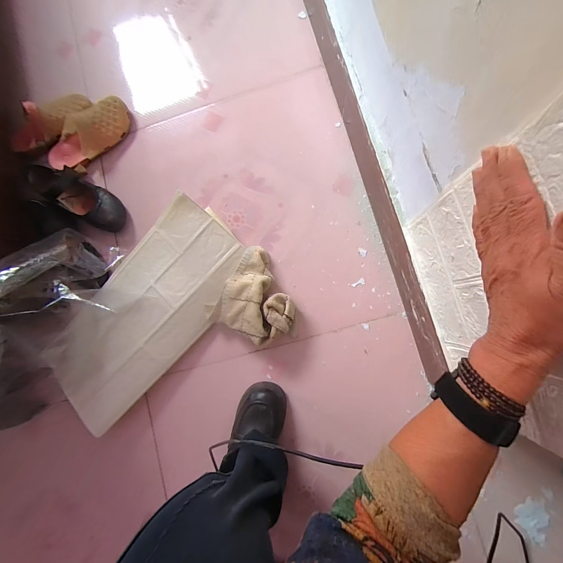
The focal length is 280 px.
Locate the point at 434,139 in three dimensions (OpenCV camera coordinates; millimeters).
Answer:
(178, -165, 318)

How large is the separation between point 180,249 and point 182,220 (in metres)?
0.060

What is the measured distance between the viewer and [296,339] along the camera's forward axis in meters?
0.593

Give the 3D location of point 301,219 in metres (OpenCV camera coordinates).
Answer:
(0.045, -0.140, 0.624)

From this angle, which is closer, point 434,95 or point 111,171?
point 434,95

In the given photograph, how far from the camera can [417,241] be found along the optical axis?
436 millimetres

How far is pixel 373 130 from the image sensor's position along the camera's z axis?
479mm

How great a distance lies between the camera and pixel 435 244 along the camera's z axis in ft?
1.269

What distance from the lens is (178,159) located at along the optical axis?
67.1 centimetres

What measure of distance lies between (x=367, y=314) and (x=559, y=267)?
0.406 m

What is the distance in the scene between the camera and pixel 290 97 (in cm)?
65.9

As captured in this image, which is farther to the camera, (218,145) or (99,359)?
(218,145)

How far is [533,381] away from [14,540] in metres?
1.029

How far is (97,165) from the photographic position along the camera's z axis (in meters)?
0.690

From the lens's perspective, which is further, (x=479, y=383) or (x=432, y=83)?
(x=432, y=83)

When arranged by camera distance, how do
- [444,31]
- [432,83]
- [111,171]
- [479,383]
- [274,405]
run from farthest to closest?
[111,171] > [274,405] > [432,83] > [444,31] > [479,383]

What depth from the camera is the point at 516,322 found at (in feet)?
0.688

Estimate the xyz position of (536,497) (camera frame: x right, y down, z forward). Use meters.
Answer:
(0.474, 0.401, 0.512)

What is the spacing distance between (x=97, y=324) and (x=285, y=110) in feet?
2.117

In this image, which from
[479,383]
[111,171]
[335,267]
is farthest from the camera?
[111,171]

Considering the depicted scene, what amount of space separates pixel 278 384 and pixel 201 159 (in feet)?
1.810

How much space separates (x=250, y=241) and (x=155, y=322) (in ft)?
0.873

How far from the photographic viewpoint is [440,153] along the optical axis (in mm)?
314
